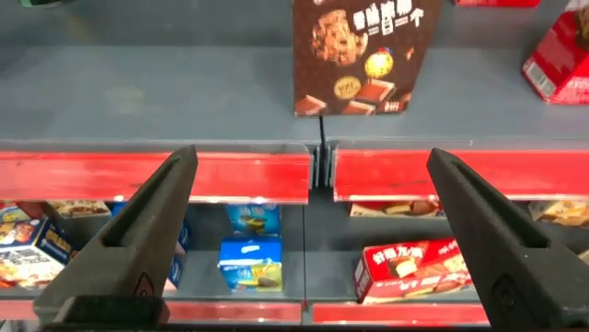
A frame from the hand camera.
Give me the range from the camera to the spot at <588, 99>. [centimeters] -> 24.8
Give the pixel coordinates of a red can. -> red can not found
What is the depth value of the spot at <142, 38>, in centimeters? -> 32.5
